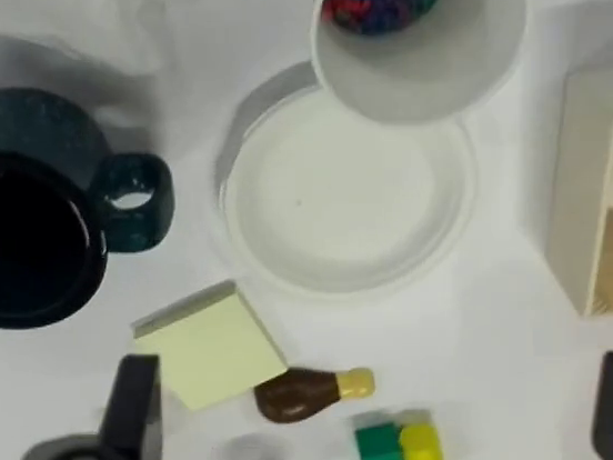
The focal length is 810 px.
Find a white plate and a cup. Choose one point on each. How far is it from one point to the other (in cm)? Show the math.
White plate: pixel (344, 189), depth ≈ 48.8 cm
Cup: pixel (409, 75), depth ≈ 37.7 cm
Gap in the image plane ≈ 4.4 cm
Depth gap = 48.8 - 37.7 = 11.1 cm
Total distance = √(gap in the image plane² + depth gap²) = √(4.4² + 11.1²) = 11.9 cm
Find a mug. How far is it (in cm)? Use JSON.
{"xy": [24, 200], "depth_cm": 43.7}
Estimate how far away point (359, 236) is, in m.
0.507
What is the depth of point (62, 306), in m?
0.414
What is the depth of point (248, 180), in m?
0.477
